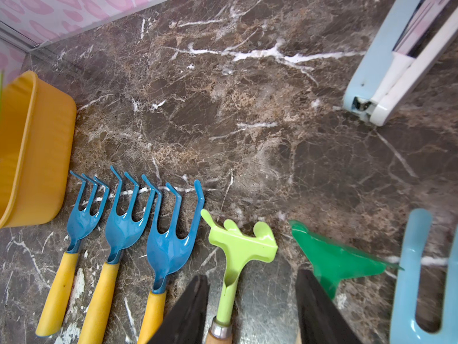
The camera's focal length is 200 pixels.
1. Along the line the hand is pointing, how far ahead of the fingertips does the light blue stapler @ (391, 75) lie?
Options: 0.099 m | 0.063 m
0.099 m
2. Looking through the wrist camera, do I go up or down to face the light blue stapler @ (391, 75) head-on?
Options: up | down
up
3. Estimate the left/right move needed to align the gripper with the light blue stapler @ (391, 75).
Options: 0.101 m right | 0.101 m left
0.101 m right
